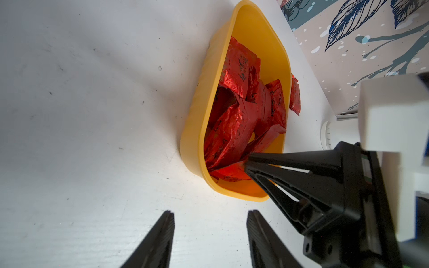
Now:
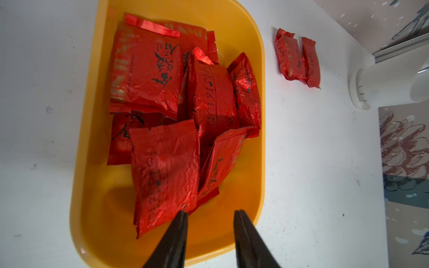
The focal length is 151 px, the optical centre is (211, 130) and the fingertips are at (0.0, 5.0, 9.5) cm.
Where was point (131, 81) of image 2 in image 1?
[230, 71]
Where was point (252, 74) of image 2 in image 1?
[282, 94]
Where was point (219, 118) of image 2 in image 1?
[264, 113]
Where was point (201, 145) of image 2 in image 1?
[256, 124]
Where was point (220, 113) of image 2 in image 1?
[265, 111]
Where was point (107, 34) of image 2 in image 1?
[228, 41]
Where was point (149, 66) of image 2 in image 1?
[236, 66]
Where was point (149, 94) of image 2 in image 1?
[236, 82]
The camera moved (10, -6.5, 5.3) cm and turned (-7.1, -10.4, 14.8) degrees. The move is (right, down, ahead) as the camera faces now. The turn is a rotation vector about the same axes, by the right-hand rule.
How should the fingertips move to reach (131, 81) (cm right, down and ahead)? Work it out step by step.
Match in image 1: (230, 71)
Lens distortion: small
With the camera's turn undone = (230, 71) rotated by (7.1, 10.4, -14.8) degrees = (241, 39)
Parallax in x = 241 − 131 = 110 px
Pixels from centre = 241 − 211 = 30 px
Depth = (focal length × move right − pixels from centre × move ahead) / parallax = (151 × 10 − 30 × 5.3) / 110 = (1510 − 159) / 110 = 1351 / 110 = 12.3 cm
Right of the camera ≈ -6.5 cm
Down from the camera ≈ -3.8 cm
Offset = (right, down, depth) − fingertips = (-6.5, -3.8, 12.3) − (0.0, 5.0, 9.5) = (-6.5, -8.8, 2.8) cm
Between the fingers? no
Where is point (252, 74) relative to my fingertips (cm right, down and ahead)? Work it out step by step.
Match in image 1: (282, 94)
Lens distortion: small
With the camera's turn undone = (282, 94) rotated by (7.1, 10.4, -14.8) degrees = (307, 45)
Parallax in x = 307 − 252 = 55 px
Pixels from centre = 307 − 211 = 96 px
Depth = (focal length × move right − pixels from centre × move ahead) / parallax = (151 × 10 − 96 × 5.3) / 55 = (1510 − 508.8) / 55 = 1001.2 / 55 = 18.2 cm
Right of the camera ≈ 4.9 cm
Down from the camera ≈ -6.4 cm
Offset = (right, down, depth) − fingertips = (4.9, -6.4, 18.2) − (0.0, 5.0, 9.5) = (4.9, -11.4, 8.7) cm
Between the fingers? no
